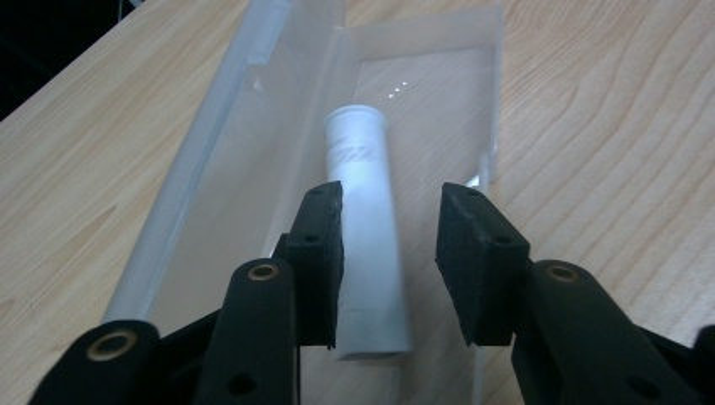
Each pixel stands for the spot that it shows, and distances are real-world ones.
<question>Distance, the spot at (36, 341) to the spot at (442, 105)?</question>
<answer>approx. 8.9 inches</answer>
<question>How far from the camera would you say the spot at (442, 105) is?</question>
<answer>approx. 6.3 inches</answer>
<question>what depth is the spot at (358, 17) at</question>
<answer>approx. 8.2 inches</answer>
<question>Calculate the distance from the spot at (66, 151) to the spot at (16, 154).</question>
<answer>approx. 2.4 inches</answer>
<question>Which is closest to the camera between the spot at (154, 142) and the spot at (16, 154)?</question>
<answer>the spot at (154, 142)</answer>
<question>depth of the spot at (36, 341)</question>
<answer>approx. 7.1 inches</answer>
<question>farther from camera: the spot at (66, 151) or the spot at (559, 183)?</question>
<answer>the spot at (66, 151)</answer>
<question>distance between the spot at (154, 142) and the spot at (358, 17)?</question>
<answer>approx. 5.6 inches</answer>
